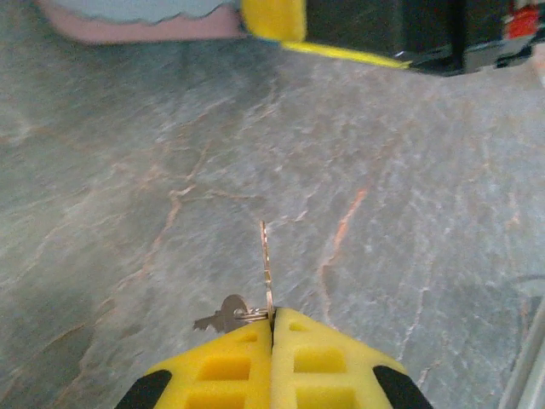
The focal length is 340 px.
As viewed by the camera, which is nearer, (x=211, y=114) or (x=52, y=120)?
(x=52, y=120)

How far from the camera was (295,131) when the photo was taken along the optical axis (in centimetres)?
21.9

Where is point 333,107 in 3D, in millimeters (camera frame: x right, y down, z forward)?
(48, -72, 245)

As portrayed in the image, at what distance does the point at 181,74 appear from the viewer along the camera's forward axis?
0.185m

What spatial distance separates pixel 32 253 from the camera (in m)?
0.128

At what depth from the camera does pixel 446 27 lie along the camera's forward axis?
0.335ft

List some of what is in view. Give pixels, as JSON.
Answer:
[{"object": "ring", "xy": [255, 316]}, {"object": "key", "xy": [266, 260]}]

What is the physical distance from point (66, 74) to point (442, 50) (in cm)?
15.6

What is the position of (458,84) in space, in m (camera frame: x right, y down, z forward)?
(0.212, -0.134, 0.370)

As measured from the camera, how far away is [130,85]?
168 mm

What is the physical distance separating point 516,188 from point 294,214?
0.319 metres

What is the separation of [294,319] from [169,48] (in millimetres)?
166

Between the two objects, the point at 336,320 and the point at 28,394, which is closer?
the point at 28,394

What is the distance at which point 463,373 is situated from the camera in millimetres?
241

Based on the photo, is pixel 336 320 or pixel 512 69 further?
pixel 512 69

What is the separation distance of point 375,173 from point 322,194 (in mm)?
60

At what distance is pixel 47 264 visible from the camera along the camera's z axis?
129 mm

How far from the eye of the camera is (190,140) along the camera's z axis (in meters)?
0.177
